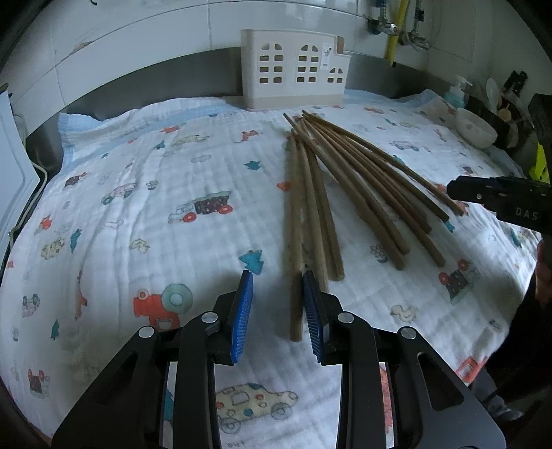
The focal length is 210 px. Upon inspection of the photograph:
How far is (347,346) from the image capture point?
0.204 ft

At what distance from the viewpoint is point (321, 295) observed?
0.093 meters

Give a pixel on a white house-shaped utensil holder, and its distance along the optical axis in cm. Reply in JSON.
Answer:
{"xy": [293, 79], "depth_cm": 28.6}

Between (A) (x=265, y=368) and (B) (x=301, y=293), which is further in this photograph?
(B) (x=301, y=293)

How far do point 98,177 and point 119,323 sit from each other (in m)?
0.219

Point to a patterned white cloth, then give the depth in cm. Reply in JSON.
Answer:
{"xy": [145, 207], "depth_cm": 16.8}

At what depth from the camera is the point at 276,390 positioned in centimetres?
8.5

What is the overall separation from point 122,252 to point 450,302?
0.830 feet

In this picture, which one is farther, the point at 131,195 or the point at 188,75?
the point at 188,75

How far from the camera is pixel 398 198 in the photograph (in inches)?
6.84

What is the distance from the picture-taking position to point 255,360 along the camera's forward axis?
96mm

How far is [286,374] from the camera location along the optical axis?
9.1cm

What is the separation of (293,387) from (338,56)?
0.425 m

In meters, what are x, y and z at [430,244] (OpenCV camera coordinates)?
(0.124, 0.017, 0.139)

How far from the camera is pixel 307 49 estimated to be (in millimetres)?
246

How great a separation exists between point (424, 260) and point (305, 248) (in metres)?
0.095

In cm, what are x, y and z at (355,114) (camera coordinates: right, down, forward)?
(13.7, -19.3, 32.4)

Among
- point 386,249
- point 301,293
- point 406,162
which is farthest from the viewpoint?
point 406,162

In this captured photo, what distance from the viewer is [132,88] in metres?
0.262
